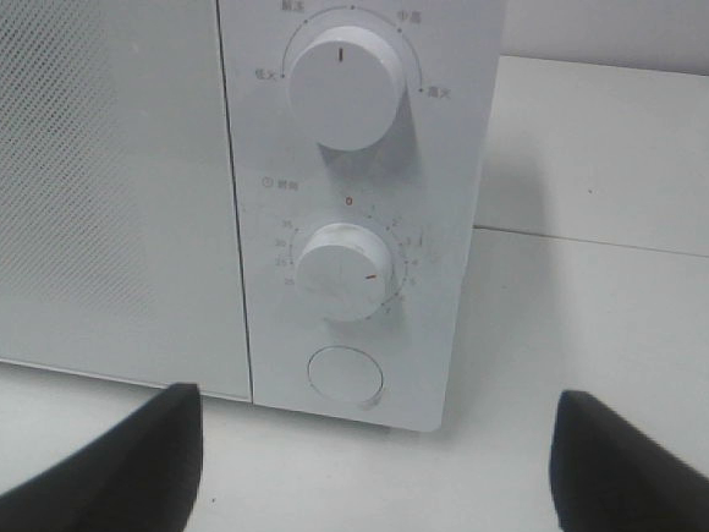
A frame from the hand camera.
<question>How much do the fingers need to go left or right to get in line with the round button at (342, 373)? (Unit: meters)</question>
<answer>left: 0.016</answer>
<question>Am I to the right of the microwave at (234, 182), meaning I should slide left? Reply YES or NO.</question>
<answer>YES</answer>
<question>Up or down relative to the camera picture to get the arm pointing at the microwave at (234, 182)?</question>
<answer>up</answer>
<question>What's the distance from my viewpoint to the microwave at (234, 182)? (Unit: meters) Number only.</question>
<answer>0.238</answer>
